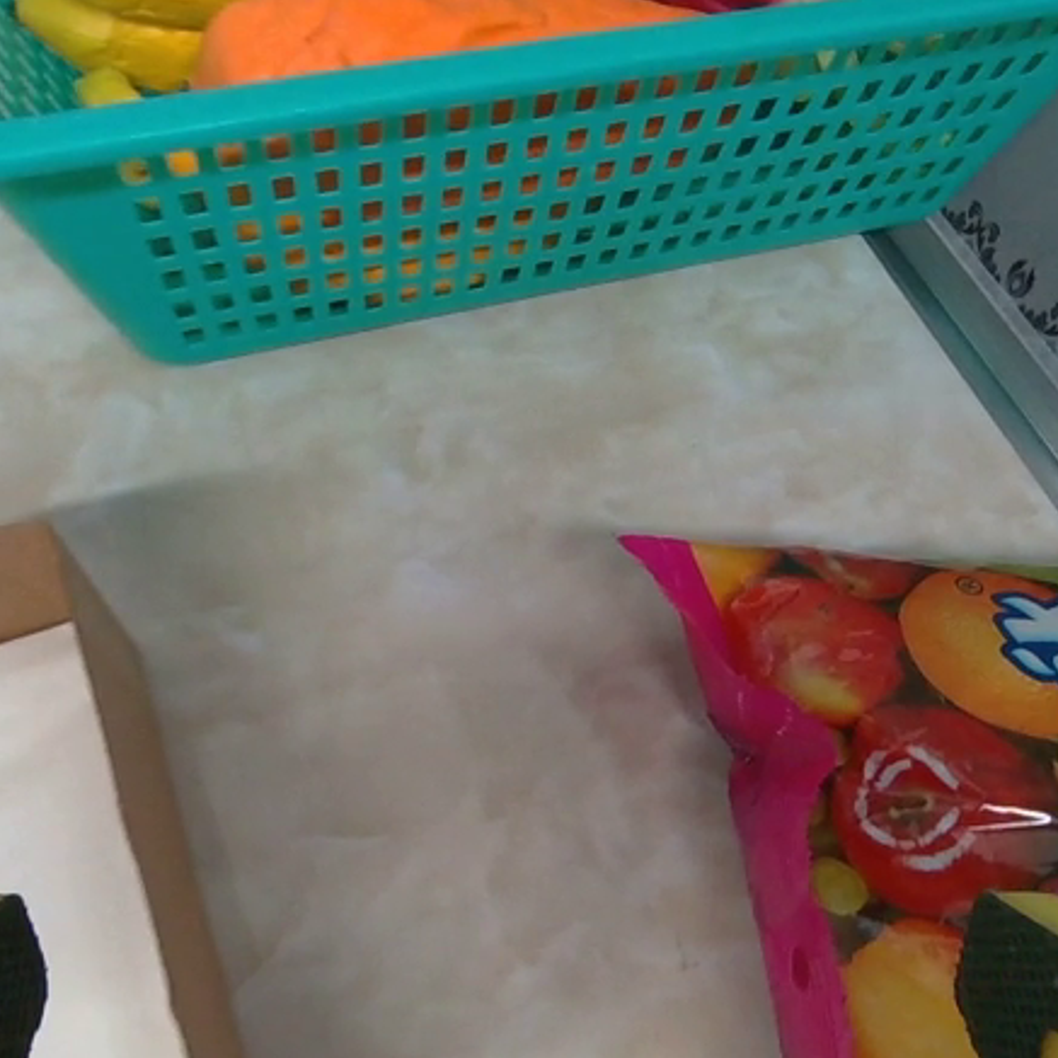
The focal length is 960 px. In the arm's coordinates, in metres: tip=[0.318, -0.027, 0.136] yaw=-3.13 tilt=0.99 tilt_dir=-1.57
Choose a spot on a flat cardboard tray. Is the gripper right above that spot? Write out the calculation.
Flat cardboard tray: at (139, 768)
Going straight down, the gripper lands at: (491, 1054)
Offset right in the picture: about -0.074 m
Offset up in the picture: about 0.052 m
Picture right, in the arm's axes = (cos(yaw), sin(yaw)) = (cos(-3.13), sin(-3.13)) = (-1.000, -0.012)
Picture up, in the arm's axes = (-sin(yaw), cos(yaw)) = (0.012, -1.000)
Move = offset right * picture right + offset up * picture up = -0.074 * (-1.000, -0.012) + 0.052 * (0.012, -1.000) = (0.075, -0.051) m
Target = tip + move = (0.318, -0.027) + (0.075, -0.051) = (0.393, -0.078) m
Length of the move = sqrt(0.075^2 + (-0.051)^2) = 0.091 m
Lined up (within 0.02 m)? 0.091 >= 0.02, so no
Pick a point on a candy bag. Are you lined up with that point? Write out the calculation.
Candy bag: at (984, 746)
Going straight down, the gripper lands at: (491, 1054)
Offset right in the picture: about 0.098 m
Offset up in the picture: about 0.050 m
Picture right, in the arm's axes = (cos(yaw), sin(yaw)) = (cos(-3.13), sin(-3.13)) = (-1.000, -0.012)
Picture up, in the arm's axes = (-sin(yaw), cos(yaw)) = (0.012, -1.000)
Move = offset right * picture right + offset up * picture up = 0.098 * (-1.000, -0.012) + 0.050 * (0.012, -1.000) = (-0.097, -0.051) m
Target = tip + move = (0.318, -0.027) + (-0.097, -0.051) = (0.221, -0.078) m
Length of the move = sqrt((-0.097)^2 + (-0.051)^2) = 0.110 m
Lined up (within 0.02 m)? 0.110 >= 0.02, so no
